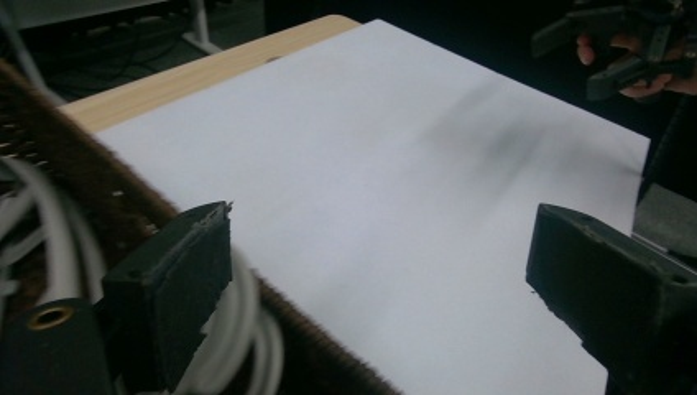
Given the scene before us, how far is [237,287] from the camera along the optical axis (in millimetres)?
152

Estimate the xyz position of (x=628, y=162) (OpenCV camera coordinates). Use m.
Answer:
(0.382, -0.049, 0.483)

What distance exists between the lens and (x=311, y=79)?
1.664 feet

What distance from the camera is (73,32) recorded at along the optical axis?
5.936 ft

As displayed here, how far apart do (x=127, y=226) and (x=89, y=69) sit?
1882mm

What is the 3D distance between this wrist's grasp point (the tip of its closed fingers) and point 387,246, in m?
0.220

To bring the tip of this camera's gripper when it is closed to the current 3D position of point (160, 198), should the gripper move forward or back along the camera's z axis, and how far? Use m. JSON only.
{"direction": "forward", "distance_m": 0.063}

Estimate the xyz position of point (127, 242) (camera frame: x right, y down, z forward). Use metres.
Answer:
(-0.164, 0.033, 0.262)

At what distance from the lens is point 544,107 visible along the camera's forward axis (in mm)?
552

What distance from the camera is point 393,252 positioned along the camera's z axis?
325 millimetres

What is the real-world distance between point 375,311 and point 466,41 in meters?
0.927

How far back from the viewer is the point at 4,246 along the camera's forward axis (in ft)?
0.841

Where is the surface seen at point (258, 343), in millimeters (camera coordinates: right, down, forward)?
(-36, 59, 144)

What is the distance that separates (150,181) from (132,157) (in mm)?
43

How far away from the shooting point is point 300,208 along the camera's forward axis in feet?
1.127

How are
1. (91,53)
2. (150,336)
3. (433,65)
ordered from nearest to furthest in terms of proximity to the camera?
1. (150,336)
2. (433,65)
3. (91,53)

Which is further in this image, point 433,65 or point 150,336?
point 433,65

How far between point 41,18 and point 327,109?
1531 mm

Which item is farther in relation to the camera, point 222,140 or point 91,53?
point 91,53

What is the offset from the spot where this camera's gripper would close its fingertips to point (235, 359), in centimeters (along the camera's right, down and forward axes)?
(-5.5, 5.7, 2.8)

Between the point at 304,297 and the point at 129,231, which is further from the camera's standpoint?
the point at 304,297

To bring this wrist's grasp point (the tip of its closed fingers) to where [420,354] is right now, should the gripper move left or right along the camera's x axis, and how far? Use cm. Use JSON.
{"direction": "right", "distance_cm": 4.4}

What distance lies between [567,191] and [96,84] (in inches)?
74.43

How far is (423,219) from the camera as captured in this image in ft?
1.174

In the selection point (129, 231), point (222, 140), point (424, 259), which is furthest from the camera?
point (222, 140)

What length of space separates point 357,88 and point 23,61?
1.463 metres

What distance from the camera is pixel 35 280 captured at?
249 mm
